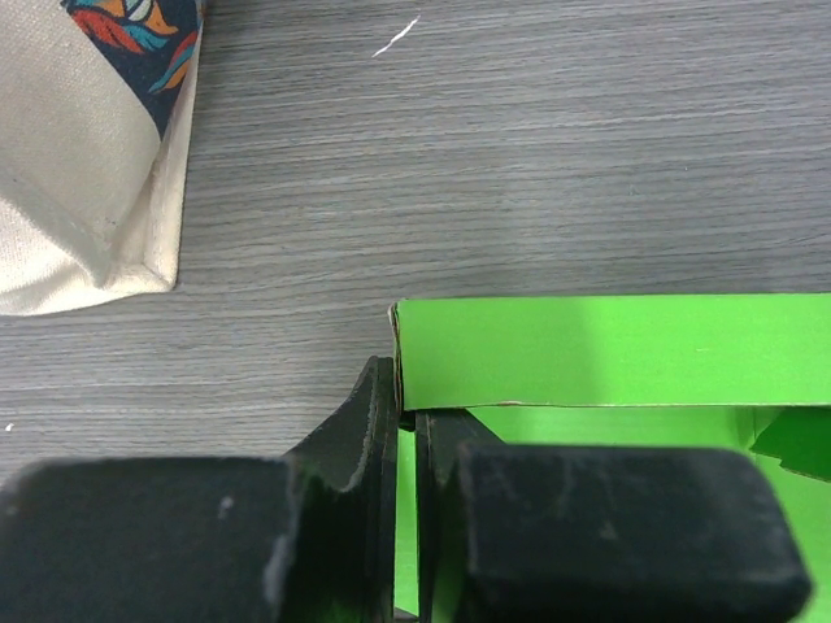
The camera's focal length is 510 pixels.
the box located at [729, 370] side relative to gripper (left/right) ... right
